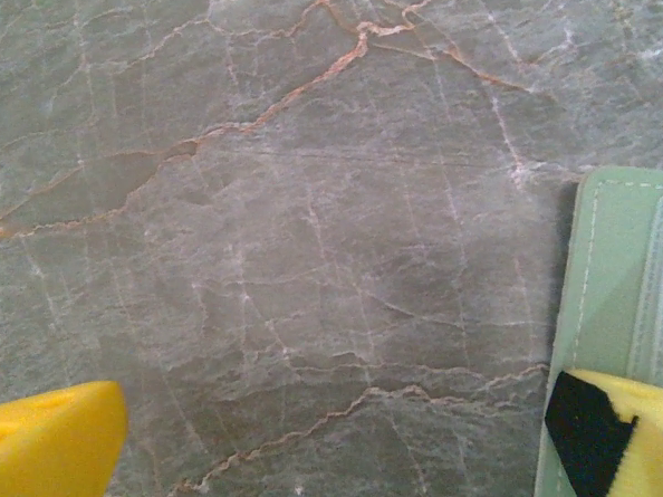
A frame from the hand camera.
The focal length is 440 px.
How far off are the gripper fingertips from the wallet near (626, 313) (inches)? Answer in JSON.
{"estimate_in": 2.5}
